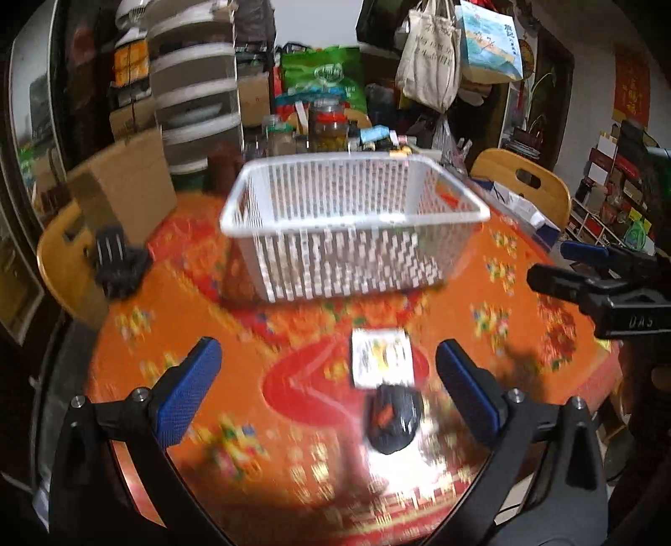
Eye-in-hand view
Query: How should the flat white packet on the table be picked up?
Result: Pinch it gently by its edges.
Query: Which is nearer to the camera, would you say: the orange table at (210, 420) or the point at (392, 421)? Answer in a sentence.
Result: The orange table at (210, 420) and the point at (392, 421) differ in depth, and the closer of them is the point at (392, 421).
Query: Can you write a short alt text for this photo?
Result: A gripper reaches over a cluttered round table with a floral orange cover, where small items lie in front of a white plastic basket.
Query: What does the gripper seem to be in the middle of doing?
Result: It seems to be getting ready to pick up small items from the table, perhaps to put them in the basket.
